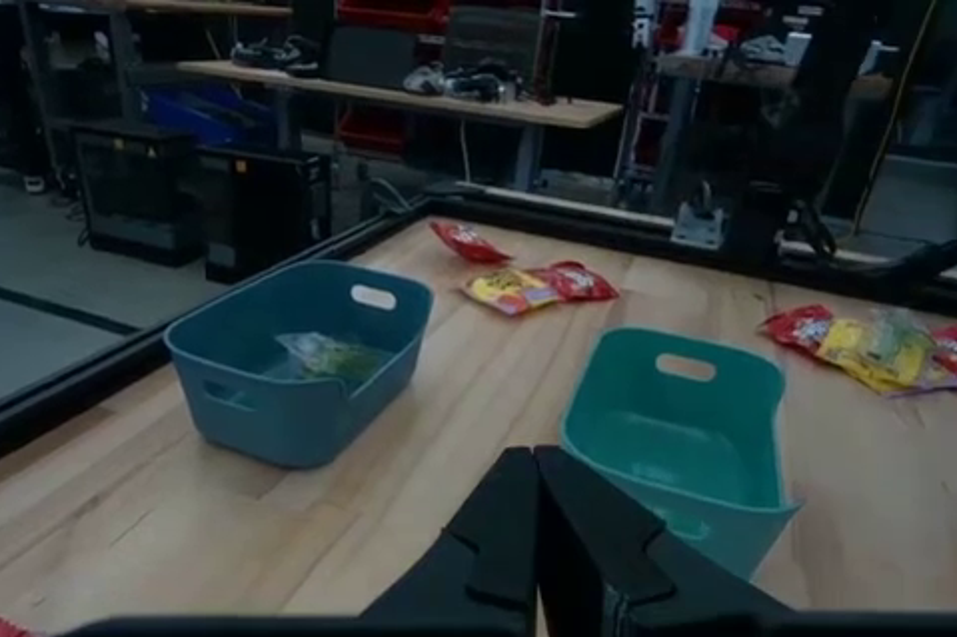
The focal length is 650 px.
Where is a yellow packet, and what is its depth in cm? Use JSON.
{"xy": [508, 288], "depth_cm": 58.4}
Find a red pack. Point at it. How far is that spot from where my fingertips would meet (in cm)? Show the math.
Where the fingertips would meet: at (526, 479), depth: about 11.0 cm
Red pack: at (458, 236), depth: about 65.3 cm
Ahead = object depth - fingertip depth = 65.3 - 11.0 = 54.3 cm
Right of the fingertips: about -1.8 cm
Down from the fingertips: about -15.0 cm
Straight-line distance = sqrt(ahead^2 + right^2 + down^2) = sqrt(54.3^2 + (-1.8)^2 + (-15.0)^2) = 56.4 cm
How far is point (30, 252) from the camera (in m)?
2.770
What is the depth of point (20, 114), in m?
3.410
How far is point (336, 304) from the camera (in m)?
0.448
